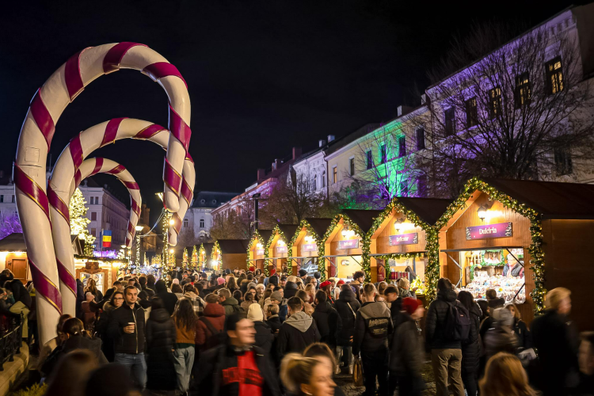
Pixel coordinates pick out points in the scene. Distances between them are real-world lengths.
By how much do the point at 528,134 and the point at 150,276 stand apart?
667 inches

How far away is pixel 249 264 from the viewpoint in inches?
1253

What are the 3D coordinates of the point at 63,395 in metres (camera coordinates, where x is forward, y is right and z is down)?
(2.92, -1.35, 1.14)

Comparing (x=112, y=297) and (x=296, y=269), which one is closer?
(x=112, y=297)

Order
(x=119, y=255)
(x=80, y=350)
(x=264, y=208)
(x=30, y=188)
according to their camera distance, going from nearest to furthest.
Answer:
(x=80, y=350), (x=30, y=188), (x=119, y=255), (x=264, y=208)

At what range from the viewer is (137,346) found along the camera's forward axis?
713cm

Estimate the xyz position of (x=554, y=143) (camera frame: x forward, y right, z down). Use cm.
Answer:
(2172, 1105, -233)

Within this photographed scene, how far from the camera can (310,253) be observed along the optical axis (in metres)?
24.2

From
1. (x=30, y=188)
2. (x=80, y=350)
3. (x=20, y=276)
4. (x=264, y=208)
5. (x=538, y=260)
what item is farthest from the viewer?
(x=264, y=208)

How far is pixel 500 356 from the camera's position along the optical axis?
11.8ft

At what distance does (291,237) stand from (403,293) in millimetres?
15173

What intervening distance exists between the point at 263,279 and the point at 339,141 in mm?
30746

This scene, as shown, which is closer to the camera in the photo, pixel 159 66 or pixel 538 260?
pixel 159 66

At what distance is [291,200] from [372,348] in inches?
1343

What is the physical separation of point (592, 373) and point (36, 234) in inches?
297

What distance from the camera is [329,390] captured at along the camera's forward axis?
11.6 feet

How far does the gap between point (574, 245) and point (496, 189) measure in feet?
7.59

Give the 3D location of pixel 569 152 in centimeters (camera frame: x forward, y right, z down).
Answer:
(2217, 1191, -199)

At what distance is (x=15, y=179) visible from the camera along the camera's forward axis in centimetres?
793

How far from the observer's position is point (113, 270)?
2764cm

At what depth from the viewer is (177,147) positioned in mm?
8547

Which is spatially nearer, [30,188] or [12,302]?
[30,188]

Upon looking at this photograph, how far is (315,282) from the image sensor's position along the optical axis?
48.5 ft
